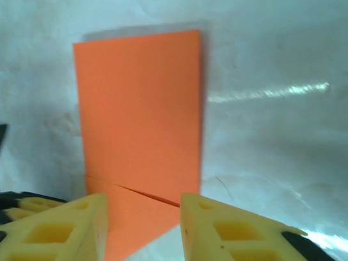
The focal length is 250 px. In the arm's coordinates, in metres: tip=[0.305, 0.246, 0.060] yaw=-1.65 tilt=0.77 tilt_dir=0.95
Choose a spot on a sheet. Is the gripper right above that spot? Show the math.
Sheet: at (139, 114)
Spot straight below the gripper: (206, 170)
Error right in the picture ≈ -0.043 m
Error up in the picture ≈ 0.028 m
Picture right, in the arm's axes = (cos(yaw), sin(yaw)) = (cos(-1.65), sin(-1.65)) = (-0.079, -0.997)
Picture up, in the arm's axes = (-sin(yaw), cos(yaw)) = (0.997, -0.079)
Move = error right · picture right + error up · picture up = -0.043 · (-0.079, -0.997) + 0.028 · (0.997, -0.079) = (0.031, 0.041) m
Goal = tip + move = (0.305, 0.246) + (0.031, 0.041) = (0.336, 0.287) m
Distance to move = √(0.031² + 0.041²) = 0.051 m
Lined up (within 0.02 m)? 0.051 ≥ 0.02, so no
